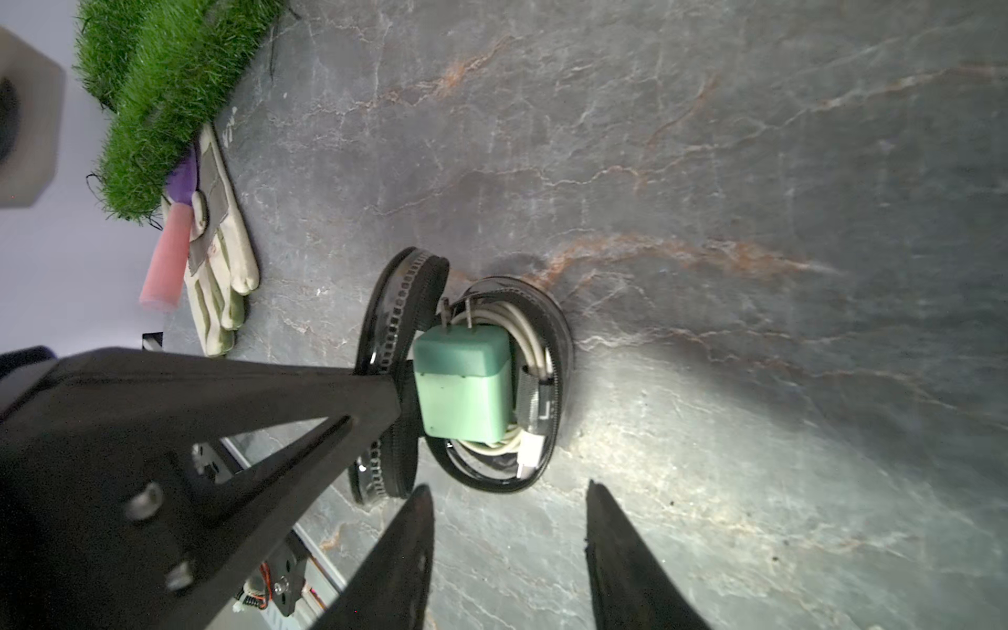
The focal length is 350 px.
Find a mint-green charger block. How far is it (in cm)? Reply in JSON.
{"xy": [460, 357], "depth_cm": 12.8}
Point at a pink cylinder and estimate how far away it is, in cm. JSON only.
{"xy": [163, 285], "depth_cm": 31.5}
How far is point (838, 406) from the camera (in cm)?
11.8
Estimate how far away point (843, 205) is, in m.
0.114
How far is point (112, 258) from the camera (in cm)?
42.7
